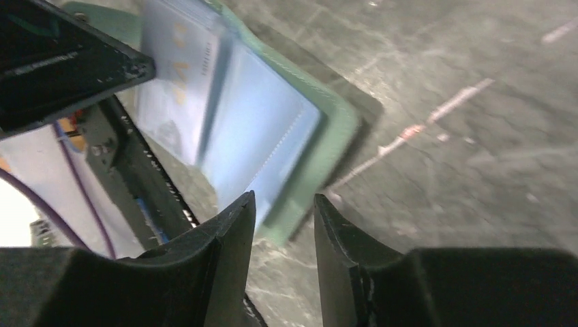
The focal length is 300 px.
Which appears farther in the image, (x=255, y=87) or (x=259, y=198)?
(x=259, y=198)

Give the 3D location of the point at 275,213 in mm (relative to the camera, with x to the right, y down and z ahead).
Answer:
(-11, 31, 176)

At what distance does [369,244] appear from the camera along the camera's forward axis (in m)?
0.083

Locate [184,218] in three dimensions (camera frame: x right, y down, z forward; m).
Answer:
(-0.096, 0.049, 0.258)

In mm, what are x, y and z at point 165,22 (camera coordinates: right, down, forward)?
(-70, -76, 160)

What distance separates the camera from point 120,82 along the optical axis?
161mm

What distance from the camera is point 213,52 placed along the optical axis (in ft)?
0.488

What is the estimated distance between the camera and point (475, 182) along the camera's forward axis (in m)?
0.114

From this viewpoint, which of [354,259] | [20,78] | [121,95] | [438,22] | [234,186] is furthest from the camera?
[121,95]

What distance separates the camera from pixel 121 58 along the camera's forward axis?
0.157 metres

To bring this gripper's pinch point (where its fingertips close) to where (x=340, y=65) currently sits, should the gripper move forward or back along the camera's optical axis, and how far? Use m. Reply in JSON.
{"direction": "back", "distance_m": 0.018}

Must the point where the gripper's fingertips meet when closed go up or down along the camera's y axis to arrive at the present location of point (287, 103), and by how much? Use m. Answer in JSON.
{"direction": "up", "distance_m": 0.047}

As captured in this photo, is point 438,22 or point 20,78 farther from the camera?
point 20,78

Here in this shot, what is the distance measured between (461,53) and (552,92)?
0.098ft

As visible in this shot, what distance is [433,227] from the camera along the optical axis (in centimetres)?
13.0

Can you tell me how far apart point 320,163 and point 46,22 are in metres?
0.139

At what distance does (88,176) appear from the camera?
0.364 metres

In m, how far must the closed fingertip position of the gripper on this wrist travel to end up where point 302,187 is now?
0.014

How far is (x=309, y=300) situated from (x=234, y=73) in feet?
0.490

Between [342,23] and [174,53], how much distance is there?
3.71 inches

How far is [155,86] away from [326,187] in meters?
0.119

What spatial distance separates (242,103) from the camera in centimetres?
15.7

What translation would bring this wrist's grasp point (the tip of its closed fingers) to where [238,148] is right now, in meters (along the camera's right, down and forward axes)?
(-0.026, -0.027, 0.021)

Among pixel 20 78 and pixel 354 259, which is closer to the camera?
pixel 354 259

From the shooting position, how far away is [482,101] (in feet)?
0.342

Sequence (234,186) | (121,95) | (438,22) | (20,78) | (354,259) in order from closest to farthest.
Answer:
(354,259) < (438,22) < (20,78) < (234,186) < (121,95)

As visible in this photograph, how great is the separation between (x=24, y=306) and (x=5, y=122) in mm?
142
